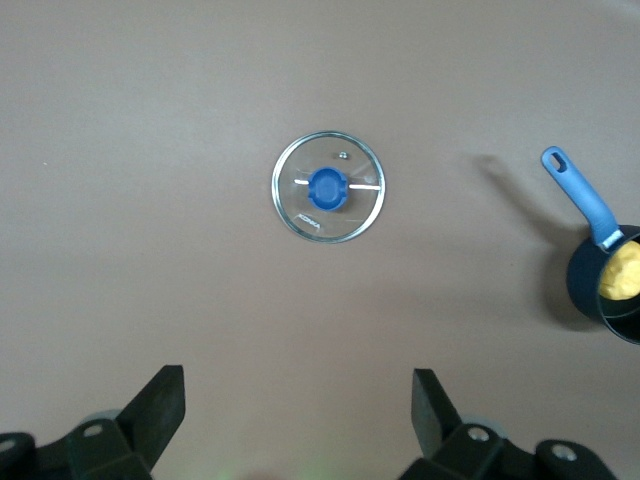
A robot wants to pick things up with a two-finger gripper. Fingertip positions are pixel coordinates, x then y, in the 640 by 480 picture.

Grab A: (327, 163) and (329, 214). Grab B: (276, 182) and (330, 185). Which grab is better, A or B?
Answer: A

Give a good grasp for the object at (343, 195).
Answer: [[306, 170], [348, 207]]

